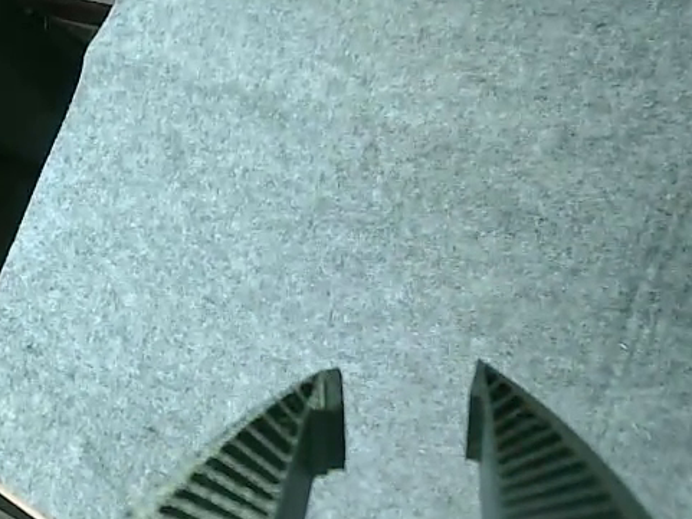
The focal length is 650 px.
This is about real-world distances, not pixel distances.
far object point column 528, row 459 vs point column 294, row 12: Point column 294, row 12.
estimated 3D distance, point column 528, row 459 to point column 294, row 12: 35.4 cm.
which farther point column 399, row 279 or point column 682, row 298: Point column 399, row 279.
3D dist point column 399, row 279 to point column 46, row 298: 23.7 cm.
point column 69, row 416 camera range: 40.4 cm.
